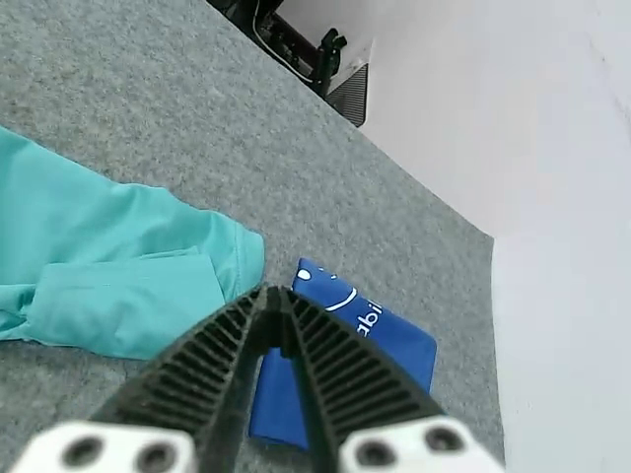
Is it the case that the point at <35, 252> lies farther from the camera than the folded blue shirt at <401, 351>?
no
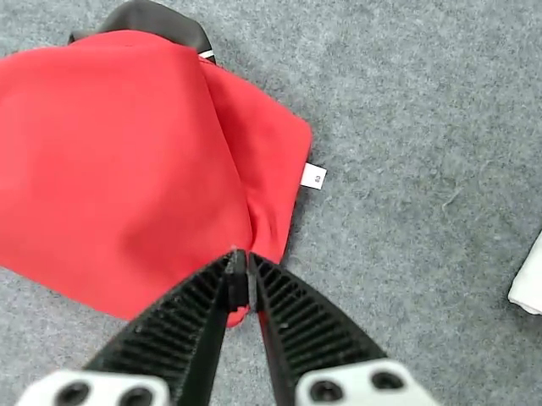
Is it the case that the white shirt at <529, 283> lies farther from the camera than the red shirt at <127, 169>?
yes
